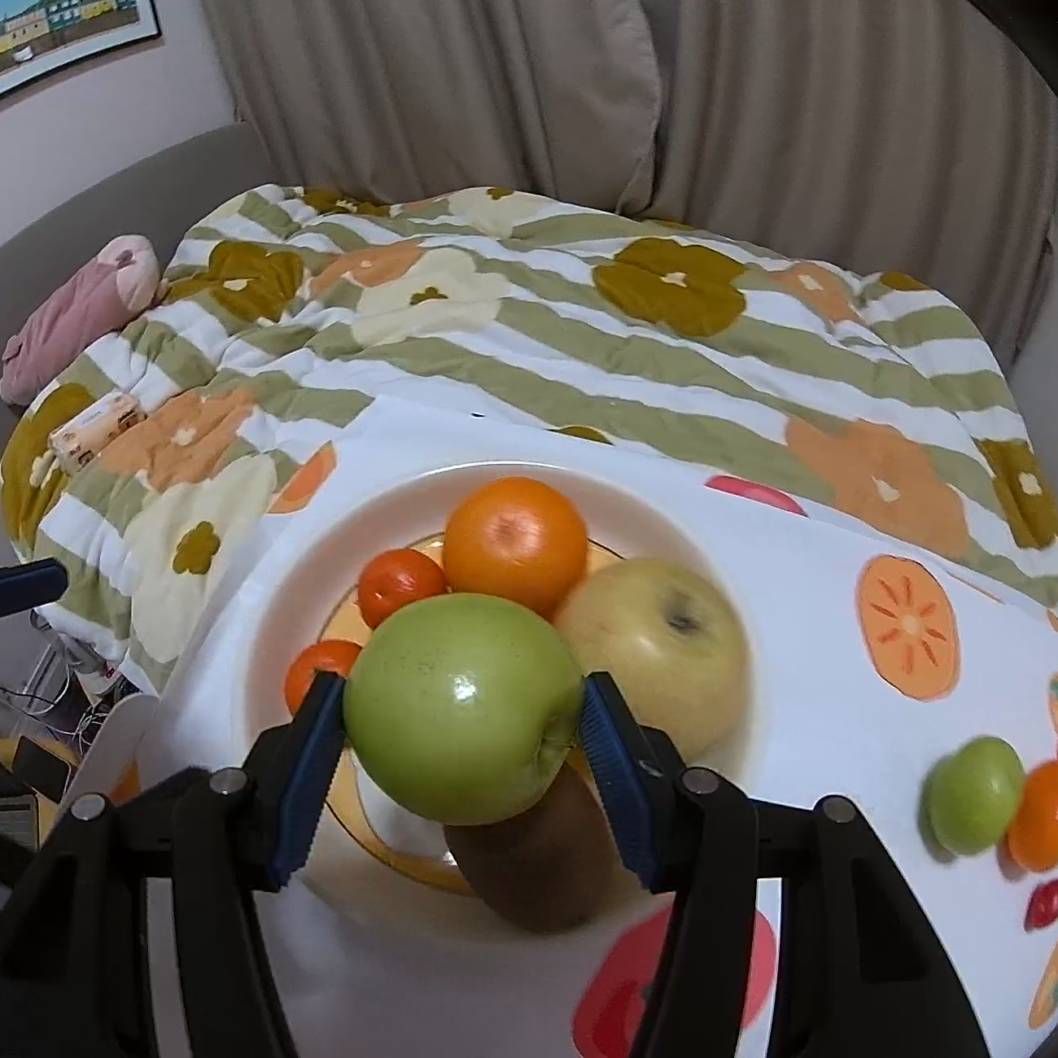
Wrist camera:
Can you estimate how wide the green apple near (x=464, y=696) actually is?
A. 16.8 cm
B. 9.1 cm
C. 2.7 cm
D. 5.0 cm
D.
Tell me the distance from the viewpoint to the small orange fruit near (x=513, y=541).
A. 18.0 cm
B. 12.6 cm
A.
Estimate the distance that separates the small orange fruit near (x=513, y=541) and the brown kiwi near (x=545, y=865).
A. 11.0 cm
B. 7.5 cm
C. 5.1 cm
A.
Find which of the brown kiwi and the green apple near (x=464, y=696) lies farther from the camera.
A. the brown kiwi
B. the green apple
A.
